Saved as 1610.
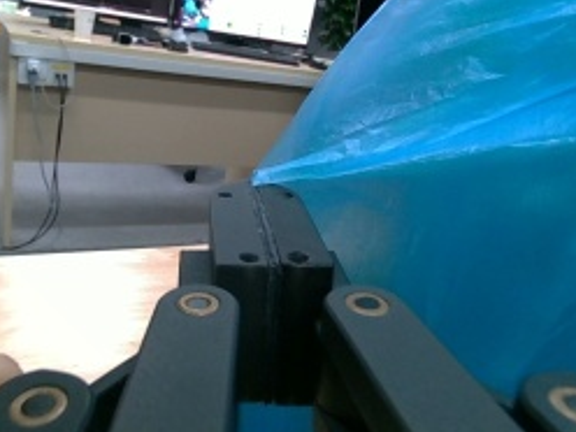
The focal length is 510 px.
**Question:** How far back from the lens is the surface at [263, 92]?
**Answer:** 1.94 m

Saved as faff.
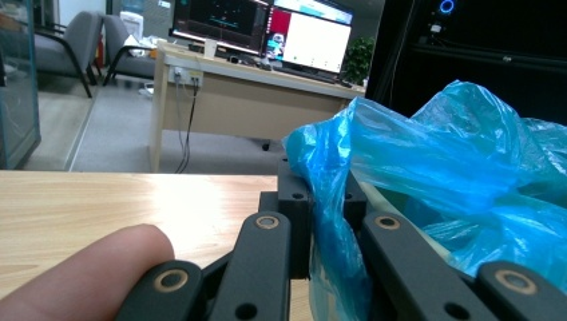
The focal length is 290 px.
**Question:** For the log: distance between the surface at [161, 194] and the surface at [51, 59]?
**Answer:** 2.84 m

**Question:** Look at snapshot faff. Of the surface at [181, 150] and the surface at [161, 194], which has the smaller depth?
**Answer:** The surface at [161, 194]

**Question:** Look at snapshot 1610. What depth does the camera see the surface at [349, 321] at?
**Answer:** 0.07 m

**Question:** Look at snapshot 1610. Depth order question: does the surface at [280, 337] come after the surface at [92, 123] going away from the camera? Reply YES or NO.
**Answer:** NO

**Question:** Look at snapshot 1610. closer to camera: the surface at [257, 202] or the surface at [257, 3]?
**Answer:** The surface at [257, 202]

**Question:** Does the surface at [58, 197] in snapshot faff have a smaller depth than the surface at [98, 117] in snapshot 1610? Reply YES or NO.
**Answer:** YES

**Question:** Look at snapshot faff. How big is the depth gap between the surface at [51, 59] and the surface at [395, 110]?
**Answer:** 0.89 m

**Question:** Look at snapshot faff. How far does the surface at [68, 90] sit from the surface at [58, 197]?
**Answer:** 3.04 m

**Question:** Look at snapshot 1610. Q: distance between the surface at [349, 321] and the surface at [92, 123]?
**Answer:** 1.70 m

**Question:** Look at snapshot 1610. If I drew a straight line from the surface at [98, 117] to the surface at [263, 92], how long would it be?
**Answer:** 0.65 m

